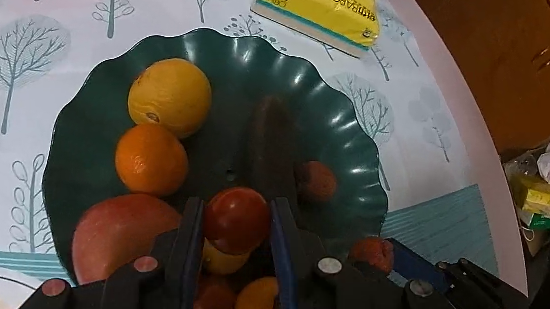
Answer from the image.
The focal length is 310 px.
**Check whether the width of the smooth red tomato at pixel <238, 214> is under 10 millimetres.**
No.

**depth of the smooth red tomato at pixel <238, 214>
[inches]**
Looks like 4.3 inches.

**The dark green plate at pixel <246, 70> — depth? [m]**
Around 0.255 metres.

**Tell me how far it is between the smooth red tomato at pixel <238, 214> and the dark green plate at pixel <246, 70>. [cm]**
Looks like 16.7 centimetres.

